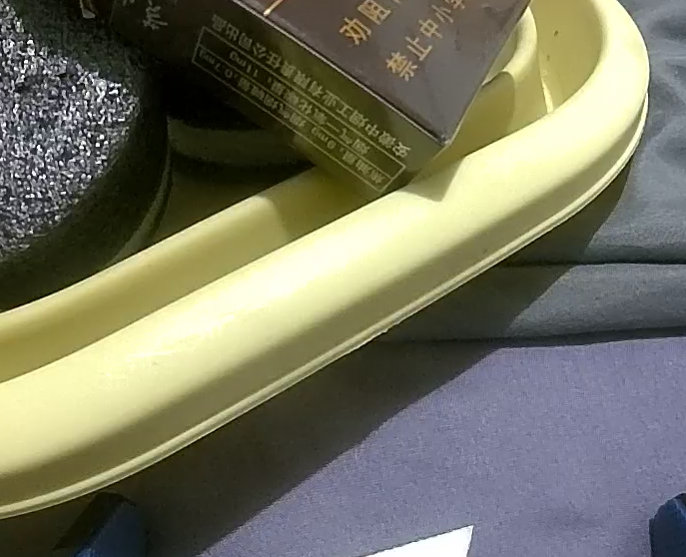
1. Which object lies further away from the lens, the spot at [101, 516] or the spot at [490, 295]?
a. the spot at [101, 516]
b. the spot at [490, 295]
b
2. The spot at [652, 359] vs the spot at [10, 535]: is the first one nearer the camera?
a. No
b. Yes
a
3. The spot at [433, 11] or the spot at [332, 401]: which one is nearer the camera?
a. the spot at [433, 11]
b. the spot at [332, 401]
a
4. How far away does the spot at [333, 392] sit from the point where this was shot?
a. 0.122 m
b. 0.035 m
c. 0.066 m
a
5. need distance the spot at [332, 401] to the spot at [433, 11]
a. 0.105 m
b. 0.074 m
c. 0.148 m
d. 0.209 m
b
